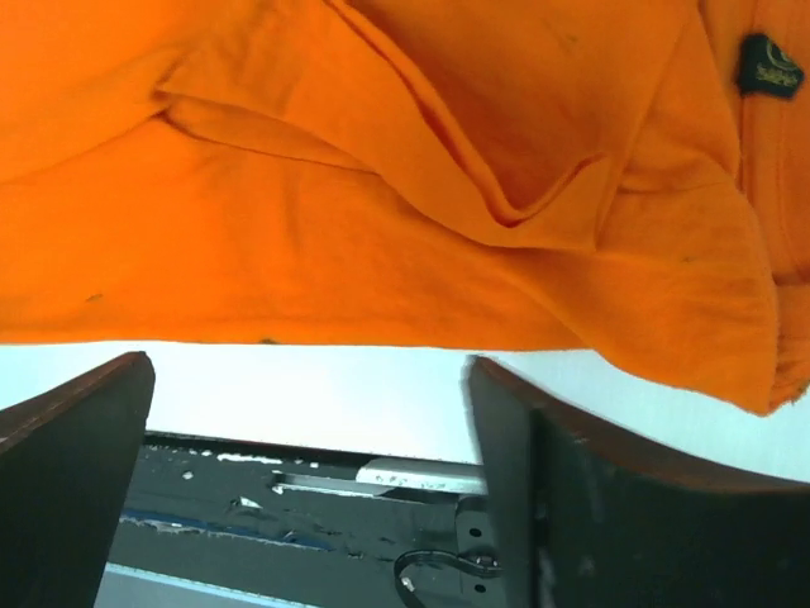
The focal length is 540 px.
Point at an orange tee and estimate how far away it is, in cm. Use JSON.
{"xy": [301, 190], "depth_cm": 22.9}
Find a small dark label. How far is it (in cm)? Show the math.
Location: (770, 65)
Edge pixels: (769, 95), (774, 42)
Span in pixels = √((774 − 769)² + (95 − 42)²) = 53 px
Physical span ≈ 1.5 cm
Depth = focal length × physical span / span in pixels = 540 × 1.5 / 53 = 15.3 cm
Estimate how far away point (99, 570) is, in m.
0.116
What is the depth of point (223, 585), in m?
0.377
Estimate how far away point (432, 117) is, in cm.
18.9
